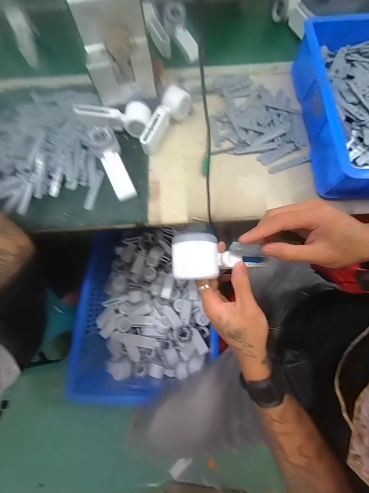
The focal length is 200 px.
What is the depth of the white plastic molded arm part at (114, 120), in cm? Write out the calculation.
Edge pixels: (74, 105), (147, 124)
True size: about 17.5 cm
Apparent size = sqrt((147 - 74)^2 + (124 - 105)^2) = 75 px
Distance from the camera = focal length * true size / apparent size = 200 * 17.5 / 75 = 46.7 cm
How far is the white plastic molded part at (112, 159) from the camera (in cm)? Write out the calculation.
Edge pixels: (97, 126), (126, 200)
True size: about 17.1 cm
Apparent size = sqrt((126 - 97)^2 + (200 - 126)^2) = 79 px
Distance from the camera = focal length * true size / apparent size = 200 * 17.1 / 79 = 43.3 cm
